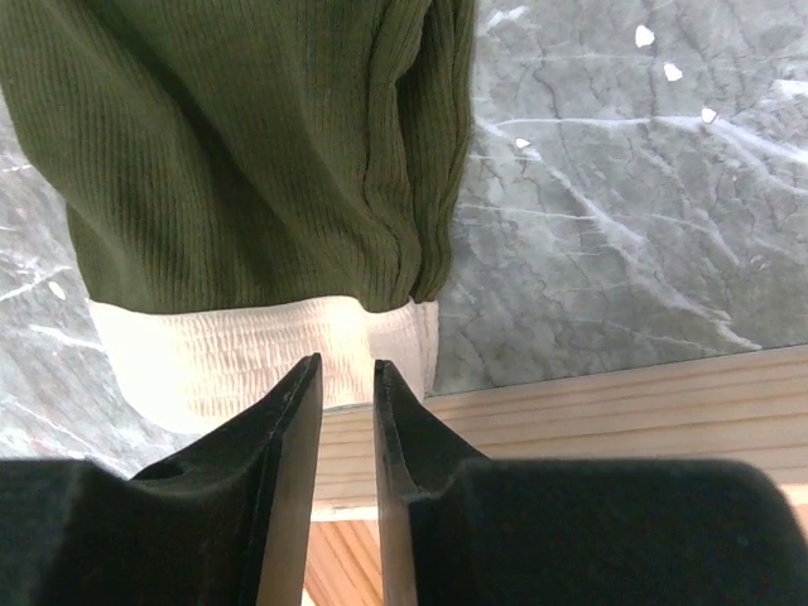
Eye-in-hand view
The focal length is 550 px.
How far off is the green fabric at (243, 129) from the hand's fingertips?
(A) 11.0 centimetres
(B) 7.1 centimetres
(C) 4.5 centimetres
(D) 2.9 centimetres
(B) 7.1 centimetres
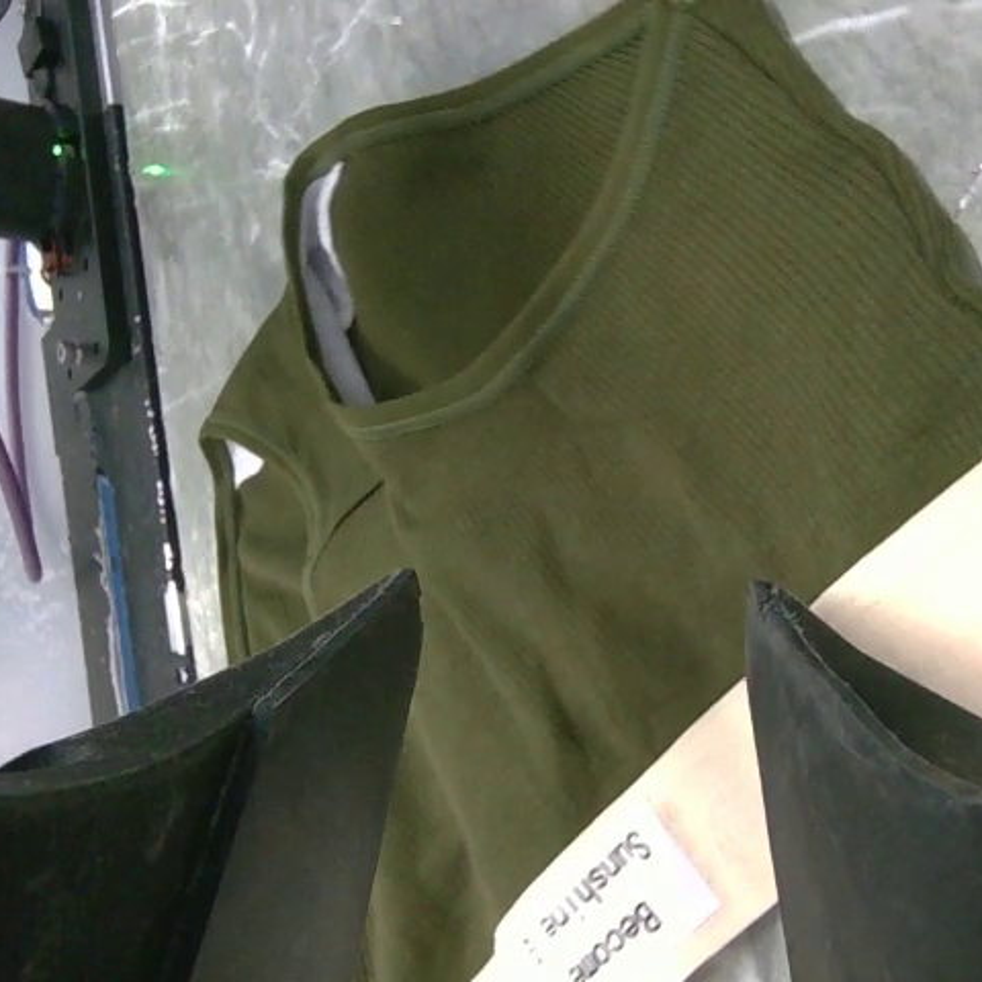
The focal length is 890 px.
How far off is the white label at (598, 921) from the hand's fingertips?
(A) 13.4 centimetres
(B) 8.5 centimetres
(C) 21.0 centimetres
(B) 8.5 centimetres
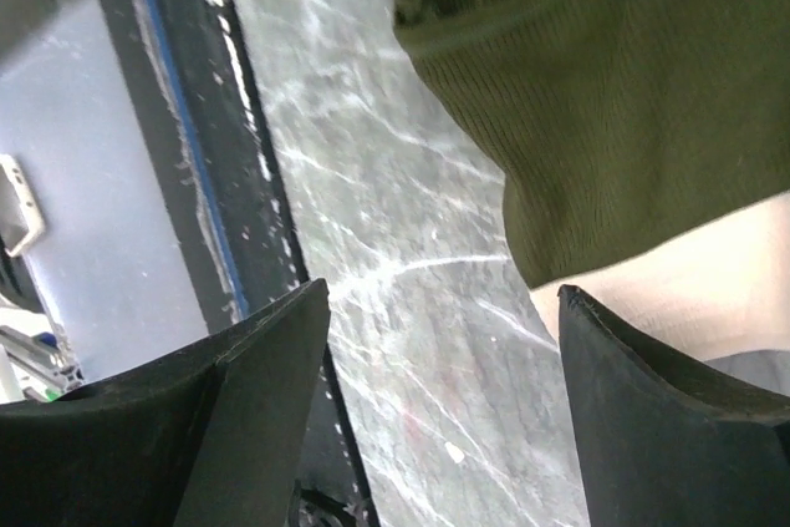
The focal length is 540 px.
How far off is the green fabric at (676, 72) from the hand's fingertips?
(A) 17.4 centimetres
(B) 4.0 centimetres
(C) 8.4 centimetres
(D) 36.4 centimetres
(C) 8.4 centimetres
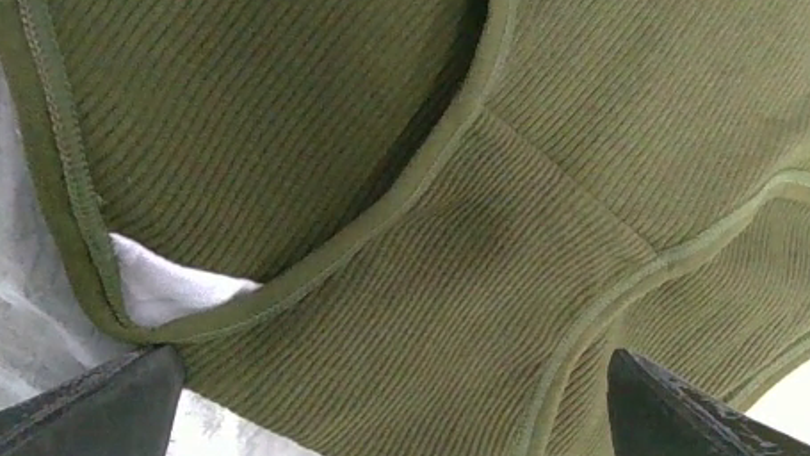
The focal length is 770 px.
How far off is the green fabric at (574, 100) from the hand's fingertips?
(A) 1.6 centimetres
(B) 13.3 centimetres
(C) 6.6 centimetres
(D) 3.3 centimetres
(C) 6.6 centimetres
